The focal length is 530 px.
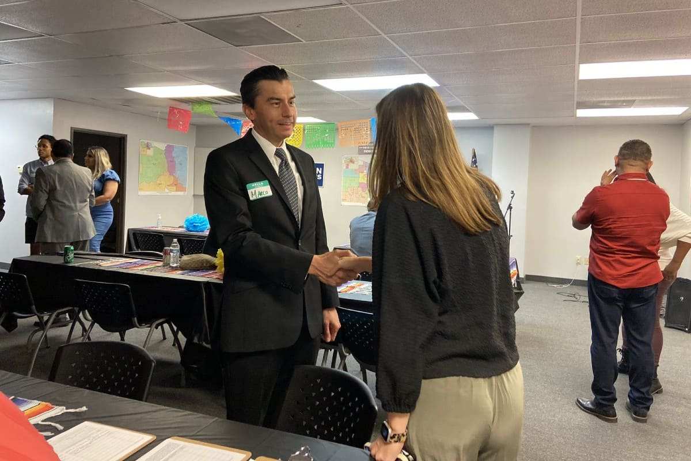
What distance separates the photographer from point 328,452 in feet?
4.11

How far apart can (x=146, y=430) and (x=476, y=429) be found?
32.0 inches

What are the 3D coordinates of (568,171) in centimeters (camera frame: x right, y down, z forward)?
(350, -93, 827)

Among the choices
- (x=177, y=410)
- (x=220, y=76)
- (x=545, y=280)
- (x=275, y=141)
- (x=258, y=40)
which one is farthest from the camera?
(x=545, y=280)

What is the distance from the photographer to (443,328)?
3.67 feet

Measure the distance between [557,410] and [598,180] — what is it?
18.5ft

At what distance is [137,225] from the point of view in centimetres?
915

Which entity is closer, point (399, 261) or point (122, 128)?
point (399, 261)

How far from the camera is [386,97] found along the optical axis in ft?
3.92

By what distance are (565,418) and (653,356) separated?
720 mm

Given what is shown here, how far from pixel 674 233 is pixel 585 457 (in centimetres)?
164

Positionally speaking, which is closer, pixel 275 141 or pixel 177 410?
pixel 177 410

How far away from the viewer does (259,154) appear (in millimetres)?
1696

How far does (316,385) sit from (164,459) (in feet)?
1.81

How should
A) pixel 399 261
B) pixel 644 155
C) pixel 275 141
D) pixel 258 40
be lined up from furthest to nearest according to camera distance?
pixel 258 40 > pixel 644 155 > pixel 275 141 > pixel 399 261

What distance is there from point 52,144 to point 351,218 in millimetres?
5457

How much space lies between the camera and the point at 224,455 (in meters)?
1.18

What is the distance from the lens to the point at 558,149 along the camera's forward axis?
27.2 feet

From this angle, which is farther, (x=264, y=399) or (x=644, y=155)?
(x=644, y=155)

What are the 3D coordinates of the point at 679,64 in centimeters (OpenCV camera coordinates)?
(283, -140, 445)

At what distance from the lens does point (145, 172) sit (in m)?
9.19

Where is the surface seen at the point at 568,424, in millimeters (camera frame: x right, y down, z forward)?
(1328, 1160, 3139)

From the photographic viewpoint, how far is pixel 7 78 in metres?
6.18
